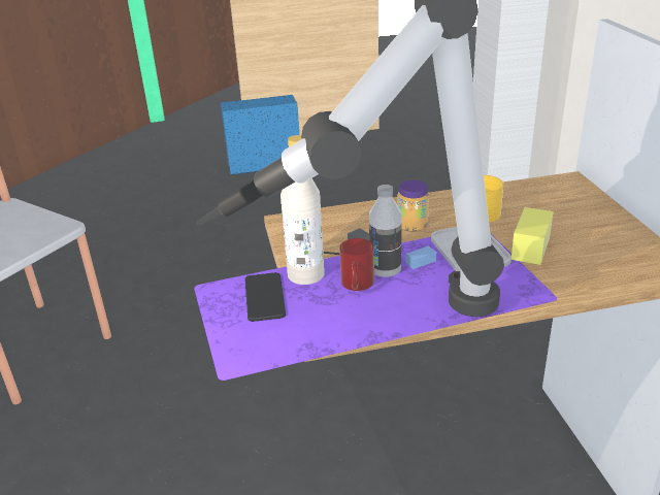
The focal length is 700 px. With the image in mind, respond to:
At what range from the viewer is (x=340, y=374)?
7.553 feet

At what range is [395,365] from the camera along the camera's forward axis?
232.9 centimetres

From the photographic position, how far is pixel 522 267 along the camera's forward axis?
143.7 cm

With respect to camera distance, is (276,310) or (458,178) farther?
(276,310)

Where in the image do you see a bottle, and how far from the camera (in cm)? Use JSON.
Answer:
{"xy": [386, 232], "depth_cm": 137.4}

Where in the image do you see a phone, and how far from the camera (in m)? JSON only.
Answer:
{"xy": [264, 297], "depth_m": 1.372}

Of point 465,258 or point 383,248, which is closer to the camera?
point 465,258

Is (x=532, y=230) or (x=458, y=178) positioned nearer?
(x=458, y=178)

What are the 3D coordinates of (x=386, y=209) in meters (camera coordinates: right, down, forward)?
(0.109, -0.073, 1.360)

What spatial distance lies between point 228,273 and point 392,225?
5.174 feet

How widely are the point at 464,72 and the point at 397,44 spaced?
12.9 cm

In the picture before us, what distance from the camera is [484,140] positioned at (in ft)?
9.373

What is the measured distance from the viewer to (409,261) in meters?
1.451

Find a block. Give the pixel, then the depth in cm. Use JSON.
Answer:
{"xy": [421, 257], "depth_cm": 144.3}

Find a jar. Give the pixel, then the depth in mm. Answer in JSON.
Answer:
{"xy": [414, 205], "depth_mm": 1537}

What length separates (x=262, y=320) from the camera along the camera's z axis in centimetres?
132.0

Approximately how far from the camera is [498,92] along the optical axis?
2.696m

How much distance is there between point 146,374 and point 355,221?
1.092 m

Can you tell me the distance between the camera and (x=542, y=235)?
1.416 metres

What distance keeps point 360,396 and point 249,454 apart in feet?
1.307

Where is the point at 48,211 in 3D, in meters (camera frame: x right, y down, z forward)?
(-0.953, -0.121, 2.380)
